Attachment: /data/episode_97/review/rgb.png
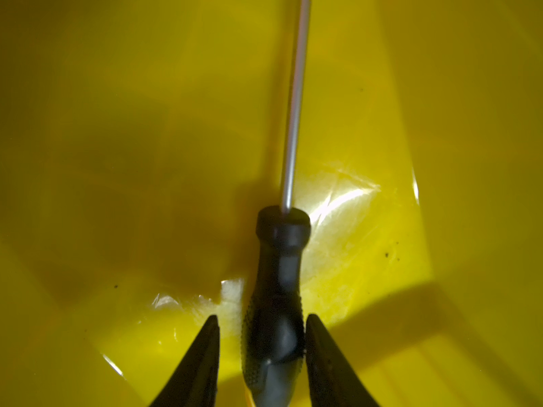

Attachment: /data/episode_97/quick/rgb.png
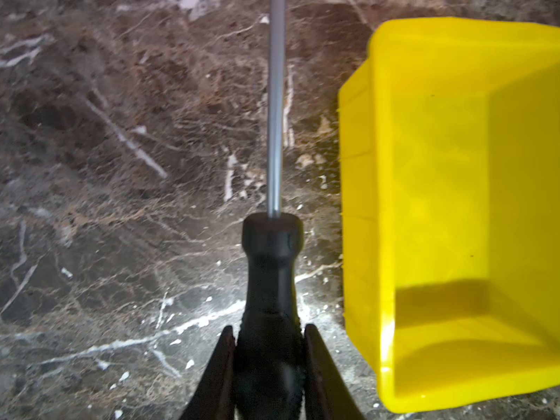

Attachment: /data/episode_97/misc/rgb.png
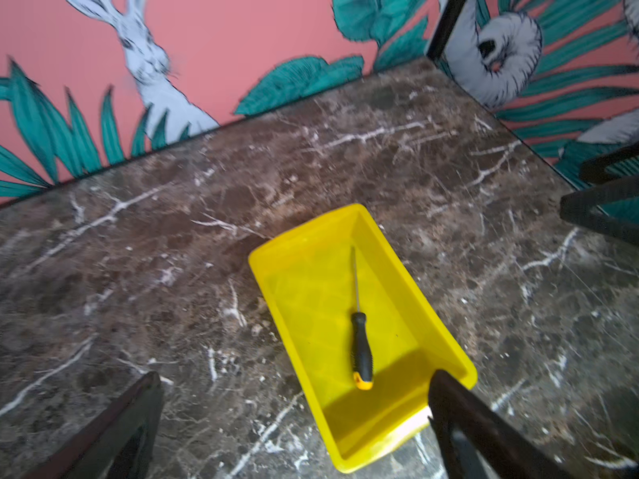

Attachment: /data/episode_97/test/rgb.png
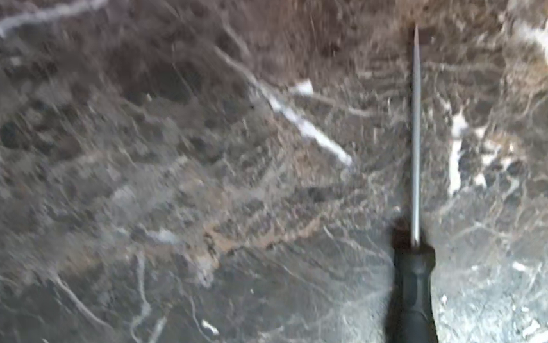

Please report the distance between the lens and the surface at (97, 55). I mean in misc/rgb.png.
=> 37.1 centimetres
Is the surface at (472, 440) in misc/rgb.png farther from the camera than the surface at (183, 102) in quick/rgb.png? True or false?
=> False
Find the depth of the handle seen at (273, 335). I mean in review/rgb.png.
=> 8.3 centimetres
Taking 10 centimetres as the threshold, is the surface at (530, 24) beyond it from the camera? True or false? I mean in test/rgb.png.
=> True
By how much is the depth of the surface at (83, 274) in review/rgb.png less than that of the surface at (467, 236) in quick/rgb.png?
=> 15.9 centimetres
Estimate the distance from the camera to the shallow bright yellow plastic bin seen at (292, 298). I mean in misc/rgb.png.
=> 39.4 centimetres
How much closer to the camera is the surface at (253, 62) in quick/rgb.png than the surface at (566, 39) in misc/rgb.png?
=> 30.3 centimetres
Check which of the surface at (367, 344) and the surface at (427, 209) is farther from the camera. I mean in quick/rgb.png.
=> The surface at (427, 209)
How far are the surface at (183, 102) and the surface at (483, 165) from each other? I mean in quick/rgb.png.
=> 30.1 centimetres
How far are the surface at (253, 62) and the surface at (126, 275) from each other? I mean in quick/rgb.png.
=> 20.6 centimetres
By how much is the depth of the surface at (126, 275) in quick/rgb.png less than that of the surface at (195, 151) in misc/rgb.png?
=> 30.7 centimetres
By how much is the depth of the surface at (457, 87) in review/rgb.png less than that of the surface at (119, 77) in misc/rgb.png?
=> 32.3 centimetres
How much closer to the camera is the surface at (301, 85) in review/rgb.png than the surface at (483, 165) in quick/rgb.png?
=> 17.0 centimetres
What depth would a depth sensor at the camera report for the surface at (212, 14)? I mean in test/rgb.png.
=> 22.1 centimetres
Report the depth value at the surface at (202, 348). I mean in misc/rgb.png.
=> 35.8 centimetres
